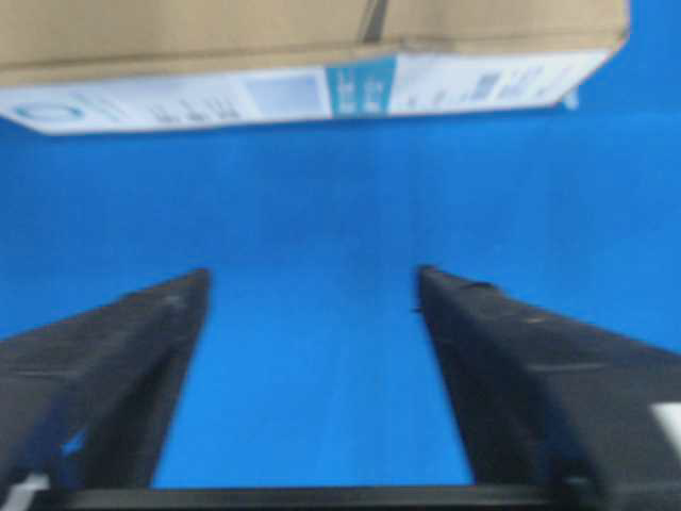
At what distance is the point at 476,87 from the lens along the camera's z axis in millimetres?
235

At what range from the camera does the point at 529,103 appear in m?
0.259

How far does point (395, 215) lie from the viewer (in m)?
0.272

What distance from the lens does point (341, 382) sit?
280 mm

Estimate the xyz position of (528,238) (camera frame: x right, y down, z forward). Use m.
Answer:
(0.080, -0.005, 0.270)

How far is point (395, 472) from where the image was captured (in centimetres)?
28.0

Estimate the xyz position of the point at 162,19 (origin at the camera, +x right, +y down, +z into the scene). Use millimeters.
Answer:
(-49, -68, 200)

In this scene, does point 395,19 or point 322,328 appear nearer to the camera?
point 395,19

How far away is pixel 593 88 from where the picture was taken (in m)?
0.263

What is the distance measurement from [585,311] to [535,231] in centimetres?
3.8

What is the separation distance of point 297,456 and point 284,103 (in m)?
0.144

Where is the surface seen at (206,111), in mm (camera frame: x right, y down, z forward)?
(-45, -51, 249)

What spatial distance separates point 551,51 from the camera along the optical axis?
7.82 inches

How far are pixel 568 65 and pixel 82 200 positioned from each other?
0.631 ft

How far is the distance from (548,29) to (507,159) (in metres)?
0.078

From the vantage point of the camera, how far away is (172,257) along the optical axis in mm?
278

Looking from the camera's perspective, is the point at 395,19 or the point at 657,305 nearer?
the point at 395,19

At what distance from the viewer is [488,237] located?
0.271m

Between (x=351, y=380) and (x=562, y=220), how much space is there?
106 millimetres

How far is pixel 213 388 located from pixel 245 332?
0.091 feet

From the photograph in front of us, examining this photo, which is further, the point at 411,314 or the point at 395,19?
the point at 411,314
